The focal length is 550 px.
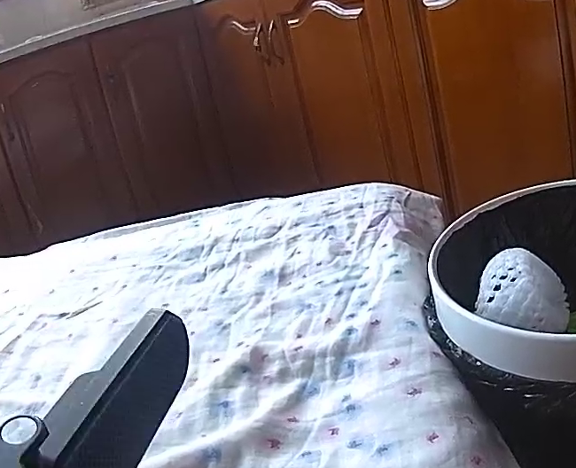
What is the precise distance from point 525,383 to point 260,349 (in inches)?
6.45

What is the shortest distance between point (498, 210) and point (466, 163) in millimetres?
593

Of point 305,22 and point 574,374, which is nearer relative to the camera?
point 574,374

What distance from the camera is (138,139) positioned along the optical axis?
166.6 cm

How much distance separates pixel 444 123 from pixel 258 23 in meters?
0.639

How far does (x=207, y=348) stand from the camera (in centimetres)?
36.7

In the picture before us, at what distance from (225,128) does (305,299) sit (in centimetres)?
145.3

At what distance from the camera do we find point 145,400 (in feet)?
0.327

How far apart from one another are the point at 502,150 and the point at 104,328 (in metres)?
0.703

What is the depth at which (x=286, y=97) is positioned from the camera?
1.369 meters

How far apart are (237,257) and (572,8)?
0.557m

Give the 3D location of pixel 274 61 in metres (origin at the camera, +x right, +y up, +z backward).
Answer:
(-0.044, 0.433, -1.344)

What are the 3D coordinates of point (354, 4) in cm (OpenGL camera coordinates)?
(12.0, 45.0, -100.6)

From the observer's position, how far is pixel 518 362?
253 millimetres

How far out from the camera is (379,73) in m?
1.031

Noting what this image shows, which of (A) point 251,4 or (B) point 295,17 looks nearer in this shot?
(B) point 295,17

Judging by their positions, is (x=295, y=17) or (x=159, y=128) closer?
(x=295, y=17)

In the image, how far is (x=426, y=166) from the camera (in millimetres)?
1041

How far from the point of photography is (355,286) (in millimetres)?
382

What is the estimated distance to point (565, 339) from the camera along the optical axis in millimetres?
230

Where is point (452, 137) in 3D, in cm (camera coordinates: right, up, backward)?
(29.7, 17.3, -94.7)

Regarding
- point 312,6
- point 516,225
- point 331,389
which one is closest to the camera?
point 331,389

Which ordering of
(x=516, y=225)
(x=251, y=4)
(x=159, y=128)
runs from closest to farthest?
1. (x=516, y=225)
2. (x=251, y=4)
3. (x=159, y=128)
